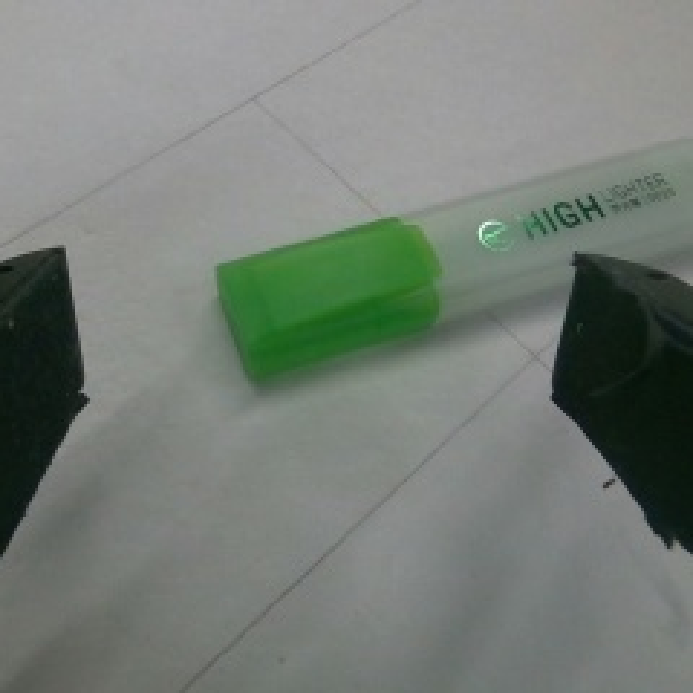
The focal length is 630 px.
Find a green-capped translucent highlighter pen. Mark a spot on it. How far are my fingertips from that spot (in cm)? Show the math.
Where the fingertips would meet: at (305, 319), depth: about 10.8 cm
Green-capped translucent highlighter pen: at (474, 258), depth: about 12.6 cm
Forward = object depth - fingertip depth = 12.6 - 10.8 = 1.8 cm
Right of the fingertips: about 3.5 cm
Down from the fingertips: about -1.3 cm
Total distance = sqrt(forward^2 + right^2 + down^2) = sqrt(1.8^2 + 3.5^2 + (-1.3)^2) = 4.1 cm
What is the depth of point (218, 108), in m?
0.16
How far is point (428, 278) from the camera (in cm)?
12.3
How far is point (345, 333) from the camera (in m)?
0.12
